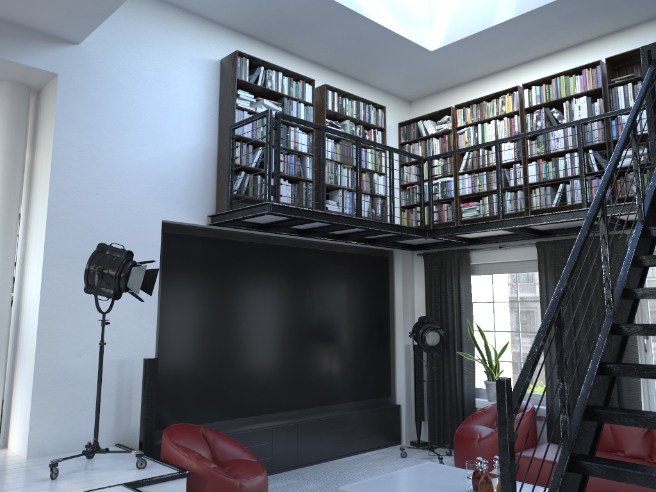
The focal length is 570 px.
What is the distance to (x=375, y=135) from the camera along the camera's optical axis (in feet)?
22.7

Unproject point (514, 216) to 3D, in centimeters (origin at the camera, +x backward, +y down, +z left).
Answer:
(-652, -7, -214)

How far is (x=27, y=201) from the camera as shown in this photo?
16.0 feet

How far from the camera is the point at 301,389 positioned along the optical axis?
6162 mm

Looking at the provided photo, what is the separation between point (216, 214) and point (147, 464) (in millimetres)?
2239

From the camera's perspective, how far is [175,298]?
526 centimetres

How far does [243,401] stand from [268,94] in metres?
3.14

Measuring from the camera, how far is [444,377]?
688 cm

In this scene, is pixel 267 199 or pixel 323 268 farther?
pixel 323 268

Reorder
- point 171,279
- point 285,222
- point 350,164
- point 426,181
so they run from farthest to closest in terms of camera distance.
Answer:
point 426,181
point 350,164
point 285,222
point 171,279

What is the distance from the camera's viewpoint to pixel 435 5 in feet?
21.2

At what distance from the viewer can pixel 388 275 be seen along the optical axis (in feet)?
24.2

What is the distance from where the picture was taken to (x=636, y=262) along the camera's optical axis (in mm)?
3016

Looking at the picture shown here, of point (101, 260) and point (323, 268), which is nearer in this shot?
point (101, 260)

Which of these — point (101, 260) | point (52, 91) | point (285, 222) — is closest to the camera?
point (101, 260)

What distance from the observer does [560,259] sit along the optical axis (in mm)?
6028

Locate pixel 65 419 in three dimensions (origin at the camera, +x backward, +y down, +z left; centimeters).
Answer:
(-439, 152, 203)

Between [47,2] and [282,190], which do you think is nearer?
[47,2]

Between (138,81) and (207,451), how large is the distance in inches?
128

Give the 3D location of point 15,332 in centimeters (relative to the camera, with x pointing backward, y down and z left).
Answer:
(-471, 91, 259)

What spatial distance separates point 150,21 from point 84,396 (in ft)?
11.0

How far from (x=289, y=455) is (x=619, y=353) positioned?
402 cm

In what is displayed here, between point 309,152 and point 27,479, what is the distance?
3867 mm
